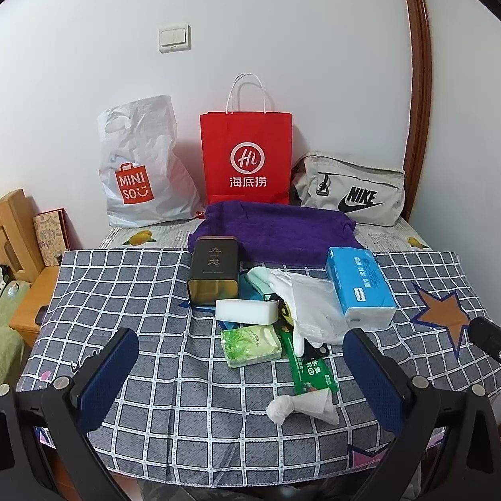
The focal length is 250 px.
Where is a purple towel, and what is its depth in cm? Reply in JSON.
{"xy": [277, 231], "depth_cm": 58.2}
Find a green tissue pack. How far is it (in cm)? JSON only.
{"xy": [250, 345], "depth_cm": 30.6}
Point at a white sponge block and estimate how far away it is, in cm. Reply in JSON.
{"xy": [246, 312], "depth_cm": 32.8}
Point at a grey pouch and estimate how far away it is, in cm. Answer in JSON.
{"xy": [353, 191], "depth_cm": 59.4}
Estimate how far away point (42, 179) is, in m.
0.638
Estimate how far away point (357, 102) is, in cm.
59.3
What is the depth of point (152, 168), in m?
0.498
